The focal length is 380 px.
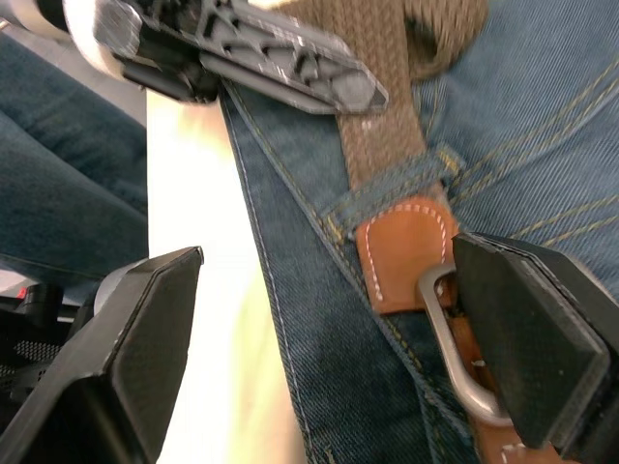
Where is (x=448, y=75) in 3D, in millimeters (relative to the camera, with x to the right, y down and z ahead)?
(52, -57, 141)

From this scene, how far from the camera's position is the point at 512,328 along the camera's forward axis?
0.072 metres

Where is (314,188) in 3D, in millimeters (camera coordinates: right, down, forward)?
(2, -15, 139)

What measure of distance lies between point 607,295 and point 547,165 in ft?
0.204

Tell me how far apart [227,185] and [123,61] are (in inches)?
2.78

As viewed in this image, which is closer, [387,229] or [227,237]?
[387,229]

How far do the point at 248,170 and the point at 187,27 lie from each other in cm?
5.7

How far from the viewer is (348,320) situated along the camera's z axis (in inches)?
4.63

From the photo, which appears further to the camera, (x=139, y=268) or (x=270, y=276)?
(x=270, y=276)

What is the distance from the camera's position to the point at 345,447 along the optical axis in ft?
0.334

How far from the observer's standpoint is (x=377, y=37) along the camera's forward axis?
13.6 centimetres

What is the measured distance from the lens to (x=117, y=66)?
139 millimetres

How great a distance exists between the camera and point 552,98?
0.412 feet

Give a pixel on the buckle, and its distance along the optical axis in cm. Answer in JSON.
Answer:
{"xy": [440, 334], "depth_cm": 9.1}

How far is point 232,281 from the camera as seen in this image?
16.0 cm

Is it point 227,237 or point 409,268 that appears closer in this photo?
point 409,268

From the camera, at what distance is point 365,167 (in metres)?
0.132

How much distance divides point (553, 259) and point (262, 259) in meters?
0.095
